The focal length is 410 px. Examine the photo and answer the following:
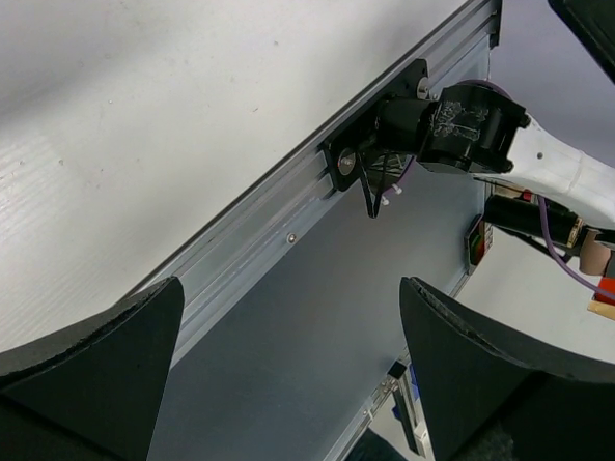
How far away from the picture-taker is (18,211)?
24.4cm

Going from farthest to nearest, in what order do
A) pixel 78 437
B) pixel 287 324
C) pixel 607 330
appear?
1. pixel 607 330
2. pixel 287 324
3. pixel 78 437

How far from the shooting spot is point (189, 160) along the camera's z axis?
320 mm

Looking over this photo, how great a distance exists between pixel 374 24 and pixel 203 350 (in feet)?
1.247

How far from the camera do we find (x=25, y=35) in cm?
22.3

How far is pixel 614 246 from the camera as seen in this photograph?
0.484 meters

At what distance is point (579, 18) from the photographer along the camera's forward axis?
26.2cm

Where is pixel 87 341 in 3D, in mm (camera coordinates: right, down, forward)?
(-48, 24, 88)

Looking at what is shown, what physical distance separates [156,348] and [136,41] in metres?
0.223

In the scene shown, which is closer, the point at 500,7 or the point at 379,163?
the point at 379,163

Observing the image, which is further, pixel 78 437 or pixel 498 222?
pixel 498 222

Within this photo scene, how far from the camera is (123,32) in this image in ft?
0.848

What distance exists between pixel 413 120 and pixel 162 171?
0.268 m

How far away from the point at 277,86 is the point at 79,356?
12.63 inches

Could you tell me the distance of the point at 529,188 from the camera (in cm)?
41.9

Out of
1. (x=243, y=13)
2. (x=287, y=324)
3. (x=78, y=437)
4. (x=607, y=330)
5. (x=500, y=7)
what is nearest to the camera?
(x=78, y=437)

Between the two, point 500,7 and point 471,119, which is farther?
point 500,7

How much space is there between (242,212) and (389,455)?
0.984 m

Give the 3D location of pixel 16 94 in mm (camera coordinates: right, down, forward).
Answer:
(-164, -76, 227)

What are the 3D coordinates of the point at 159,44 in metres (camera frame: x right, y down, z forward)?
(-0.101, -0.126, 0.277)

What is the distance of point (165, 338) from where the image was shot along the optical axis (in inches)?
5.18

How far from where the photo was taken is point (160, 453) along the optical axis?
391 millimetres

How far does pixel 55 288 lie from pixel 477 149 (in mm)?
366
